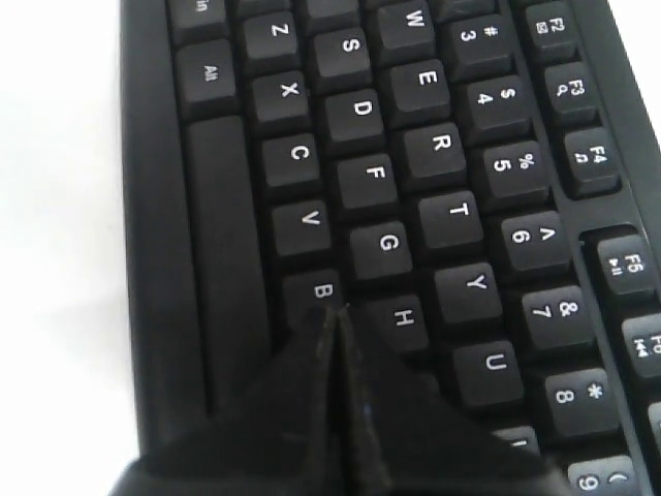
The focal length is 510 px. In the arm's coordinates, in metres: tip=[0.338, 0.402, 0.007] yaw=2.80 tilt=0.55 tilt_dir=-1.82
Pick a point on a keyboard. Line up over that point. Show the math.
Keyboard: at (413, 156)
Where the gripper would land: (337, 368)
Offset right in the image ≈ 0.019 m
Offset up in the image ≈ 0.054 m
Image right, in the arm's axes = (cos(yaw), sin(yaw)) = (cos(2.80), sin(2.80)) = (-0.942, 0.335)
Image up, in the arm's axes = (-sin(yaw), cos(yaw)) = (-0.335, -0.942)
Move = offset right * image right + offset up * image up = 0.019 * (-0.942, 0.335) + 0.054 * (-0.335, -0.942) = (-0.036, -0.045) m
Goal = tip + move = (0.338, 0.402) + (-0.036, -0.045) = (0.302, 0.357) m
Distance to move = sqrt((-0.036)^2 + (-0.045)^2) = 0.058 m
Already lined up (within 0.02 m)? 0.058 >= 0.02, so no
